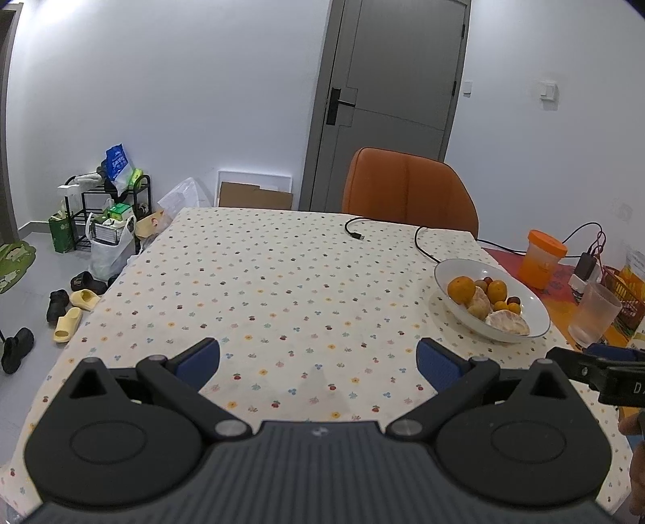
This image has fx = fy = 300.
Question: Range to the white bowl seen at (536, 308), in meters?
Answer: 0.392 meters.

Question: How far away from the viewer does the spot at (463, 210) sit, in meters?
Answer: Maybe 0.837 meters.

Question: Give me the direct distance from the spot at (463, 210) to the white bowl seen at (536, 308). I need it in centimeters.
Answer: ~51.7 centimeters

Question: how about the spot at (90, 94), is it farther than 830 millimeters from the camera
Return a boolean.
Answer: True

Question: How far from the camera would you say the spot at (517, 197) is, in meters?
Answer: Roughly 1.115 meters from the viewpoint.

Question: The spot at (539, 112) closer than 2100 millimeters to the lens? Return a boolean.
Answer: True

